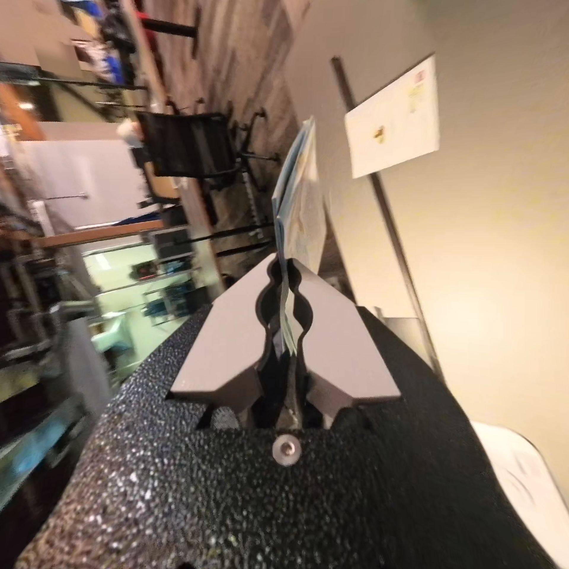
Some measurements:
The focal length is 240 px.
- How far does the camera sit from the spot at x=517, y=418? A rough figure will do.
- Close to 39 centimeters.
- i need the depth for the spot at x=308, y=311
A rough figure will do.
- Close to 10 centimeters.
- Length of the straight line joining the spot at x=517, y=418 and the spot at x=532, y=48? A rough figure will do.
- Looks like 52 centimeters.
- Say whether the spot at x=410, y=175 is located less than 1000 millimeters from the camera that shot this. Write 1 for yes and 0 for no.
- 1
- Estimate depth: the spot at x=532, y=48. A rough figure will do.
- Roughly 27 centimeters from the viewpoint.
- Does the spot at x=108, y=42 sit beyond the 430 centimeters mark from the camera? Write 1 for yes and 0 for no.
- 0
